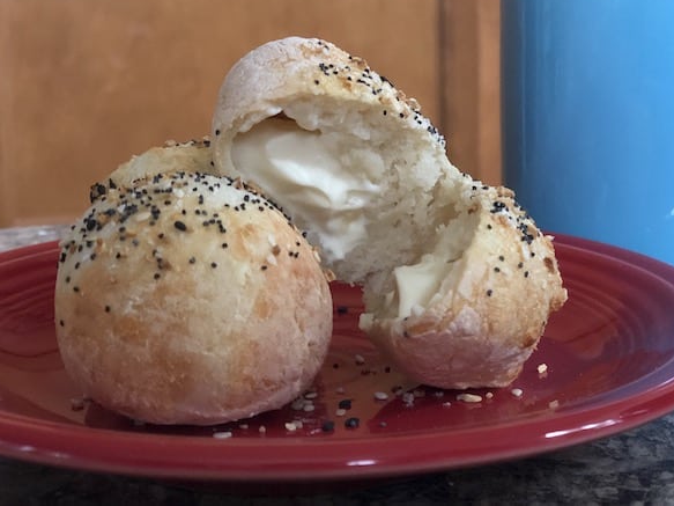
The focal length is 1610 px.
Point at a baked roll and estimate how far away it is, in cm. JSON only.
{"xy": [391, 211], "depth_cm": 35.2}
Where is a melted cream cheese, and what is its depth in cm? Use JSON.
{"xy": [312, 180], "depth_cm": 34.5}
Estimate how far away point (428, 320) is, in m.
0.304
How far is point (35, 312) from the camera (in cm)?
35.1
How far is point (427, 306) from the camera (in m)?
0.309
